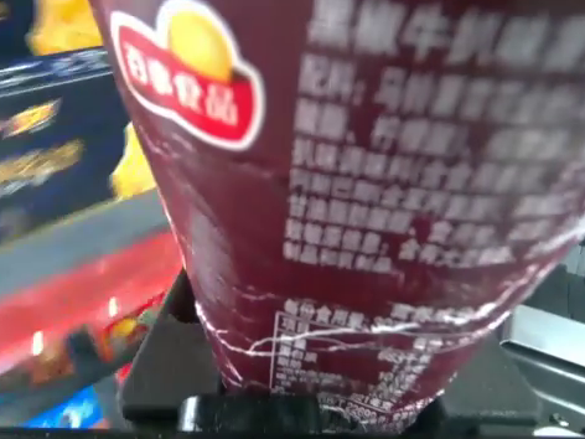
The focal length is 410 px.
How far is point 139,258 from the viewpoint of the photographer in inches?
10.72

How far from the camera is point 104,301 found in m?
0.26

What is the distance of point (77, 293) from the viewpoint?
9.66 inches

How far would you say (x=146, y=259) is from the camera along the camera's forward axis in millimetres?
277
